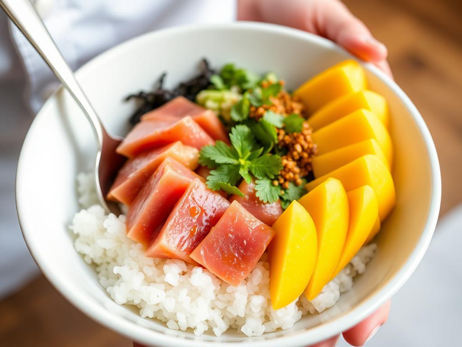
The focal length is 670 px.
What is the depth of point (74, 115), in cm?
31.1
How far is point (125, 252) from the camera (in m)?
0.292
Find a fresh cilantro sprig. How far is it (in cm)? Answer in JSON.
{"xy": [241, 164], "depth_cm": 29.8}
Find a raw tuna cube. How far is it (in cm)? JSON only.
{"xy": [163, 136], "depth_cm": 30.8}
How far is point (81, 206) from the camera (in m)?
0.314
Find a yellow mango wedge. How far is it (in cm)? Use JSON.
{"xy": [326, 230], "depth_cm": 27.2}
